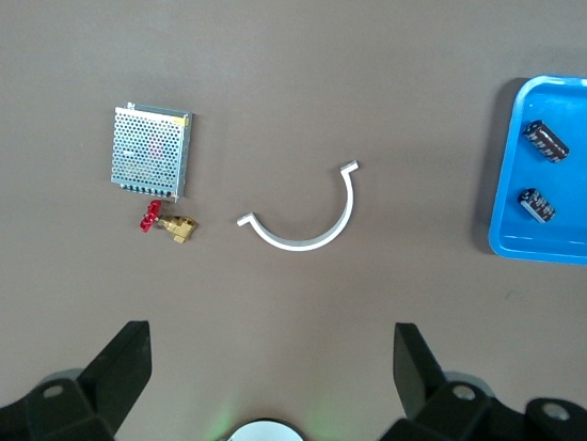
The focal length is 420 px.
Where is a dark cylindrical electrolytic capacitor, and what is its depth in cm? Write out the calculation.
Location: (537, 131)
Edge pixels: (529, 124), (563, 158)
Apparent size = sqrt((563 - 529)^2 + (158 - 124)^2) = 48 px
Real size: about 6.6 cm
Distance = focal length * real size / apparent size = 420 * 6.6 / 48 = 57.8 cm
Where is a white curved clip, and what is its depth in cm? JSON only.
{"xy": [298, 246], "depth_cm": 63.1}
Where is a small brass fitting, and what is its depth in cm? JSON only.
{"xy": [179, 226], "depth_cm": 62.6}
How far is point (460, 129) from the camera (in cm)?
60.2
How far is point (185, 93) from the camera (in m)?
0.604
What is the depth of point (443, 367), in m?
0.688
